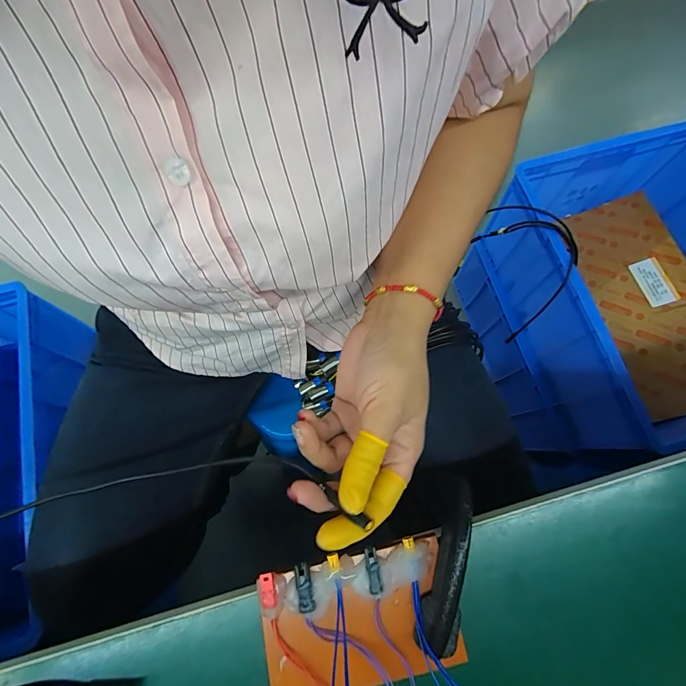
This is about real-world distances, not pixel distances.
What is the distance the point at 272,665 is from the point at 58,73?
32.2cm

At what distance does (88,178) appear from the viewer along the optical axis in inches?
7.08

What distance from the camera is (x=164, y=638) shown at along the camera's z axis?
24.1 cm

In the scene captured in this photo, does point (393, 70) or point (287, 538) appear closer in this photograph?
point (393, 70)

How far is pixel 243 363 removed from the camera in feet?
1.355

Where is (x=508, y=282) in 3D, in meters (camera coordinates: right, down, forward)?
(0.362, -0.133, 0.833)

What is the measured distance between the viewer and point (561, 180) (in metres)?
0.724

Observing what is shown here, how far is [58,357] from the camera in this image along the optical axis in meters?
0.661

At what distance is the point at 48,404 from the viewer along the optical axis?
1.974 ft

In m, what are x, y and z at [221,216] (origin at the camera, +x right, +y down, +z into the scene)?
(-0.063, -0.066, 0.198)

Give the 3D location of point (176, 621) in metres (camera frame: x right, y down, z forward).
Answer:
(-0.107, 0.179, 0.244)

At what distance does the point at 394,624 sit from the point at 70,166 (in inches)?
12.11

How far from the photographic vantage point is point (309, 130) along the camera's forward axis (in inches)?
6.95

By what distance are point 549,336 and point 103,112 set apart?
0.774 m

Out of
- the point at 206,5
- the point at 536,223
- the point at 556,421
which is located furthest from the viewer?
the point at 556,421

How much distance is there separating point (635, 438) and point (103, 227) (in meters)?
0.721

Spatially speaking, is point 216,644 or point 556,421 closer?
point 216,644

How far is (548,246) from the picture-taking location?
2.193ft

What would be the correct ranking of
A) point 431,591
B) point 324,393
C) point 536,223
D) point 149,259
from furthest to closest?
point 536,223 > point 324,393 > point 431,591 > point 149,259

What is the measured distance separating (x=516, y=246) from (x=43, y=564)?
2.925 ft

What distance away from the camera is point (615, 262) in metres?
0.803

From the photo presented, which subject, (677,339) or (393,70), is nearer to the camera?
(393,70)

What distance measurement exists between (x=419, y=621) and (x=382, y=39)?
30.4cm
